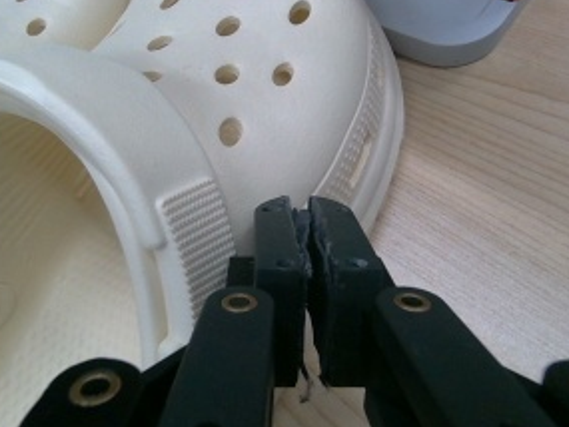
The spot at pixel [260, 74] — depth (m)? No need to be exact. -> 0.12 m.
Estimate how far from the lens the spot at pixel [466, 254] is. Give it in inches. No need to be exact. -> 6 in.
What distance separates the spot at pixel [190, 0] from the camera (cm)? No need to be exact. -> 13 cm.
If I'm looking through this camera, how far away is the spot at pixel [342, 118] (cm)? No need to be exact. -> 13 cm.
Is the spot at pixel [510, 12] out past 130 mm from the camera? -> Yes.
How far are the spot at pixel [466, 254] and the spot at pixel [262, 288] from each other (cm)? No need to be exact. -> 10 cm.
